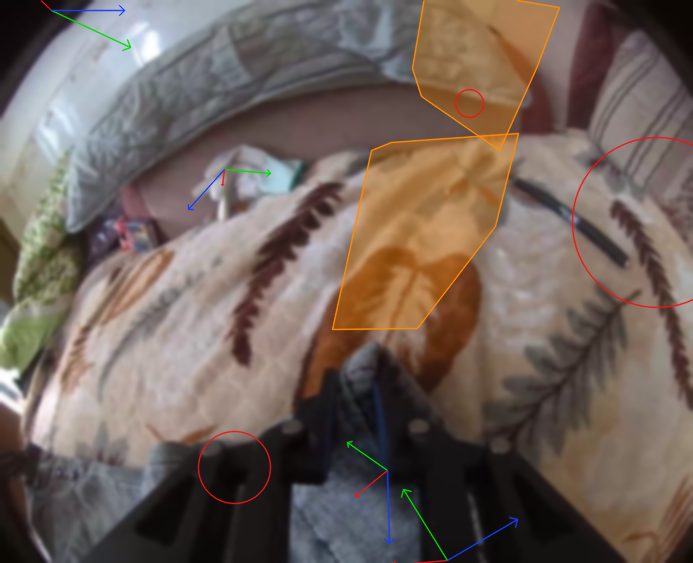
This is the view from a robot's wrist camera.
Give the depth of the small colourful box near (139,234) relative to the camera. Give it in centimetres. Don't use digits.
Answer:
Thirty-four centimetres.
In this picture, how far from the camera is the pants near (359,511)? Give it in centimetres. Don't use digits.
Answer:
Nine centimetres.
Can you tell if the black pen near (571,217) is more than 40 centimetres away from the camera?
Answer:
No.
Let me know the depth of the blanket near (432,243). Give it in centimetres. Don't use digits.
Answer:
Twenty centimetres.
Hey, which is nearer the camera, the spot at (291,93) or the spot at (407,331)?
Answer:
The spot at (407,331).
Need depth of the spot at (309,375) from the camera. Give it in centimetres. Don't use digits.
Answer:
Sixteen centimetres.
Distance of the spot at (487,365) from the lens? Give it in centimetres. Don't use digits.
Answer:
Fourteen centimetres.
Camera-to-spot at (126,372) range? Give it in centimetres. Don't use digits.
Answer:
Twenty-one centimetres.
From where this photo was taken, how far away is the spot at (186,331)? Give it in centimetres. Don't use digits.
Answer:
Twenty-one centimetres.
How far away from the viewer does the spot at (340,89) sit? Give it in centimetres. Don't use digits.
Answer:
Twenty-four centimetres.
